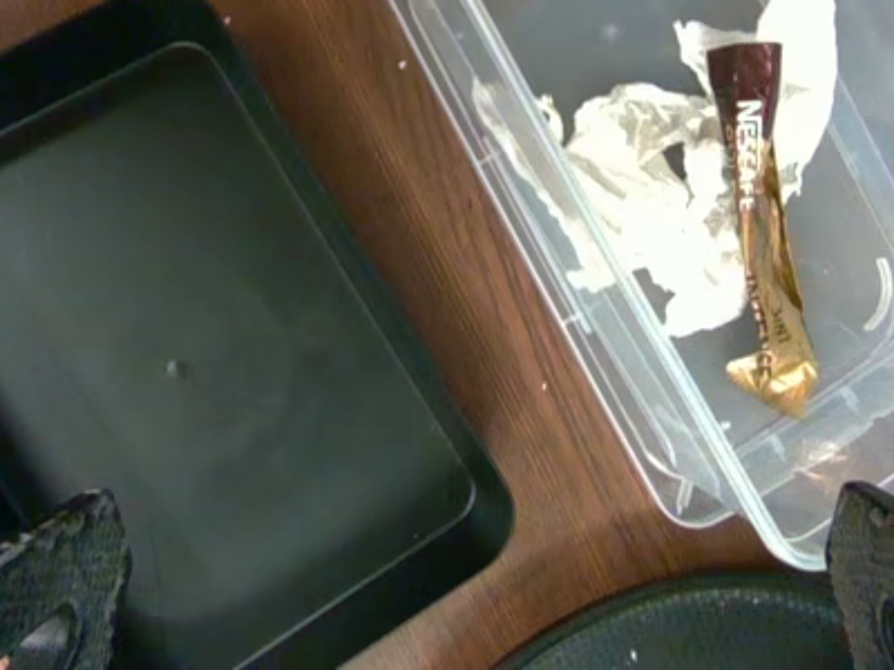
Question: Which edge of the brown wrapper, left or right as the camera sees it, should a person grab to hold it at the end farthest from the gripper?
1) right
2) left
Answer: 1

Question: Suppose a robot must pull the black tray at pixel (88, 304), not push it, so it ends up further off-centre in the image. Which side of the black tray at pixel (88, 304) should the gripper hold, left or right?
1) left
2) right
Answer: 1

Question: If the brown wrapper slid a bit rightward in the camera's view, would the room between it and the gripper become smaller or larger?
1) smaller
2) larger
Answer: 2

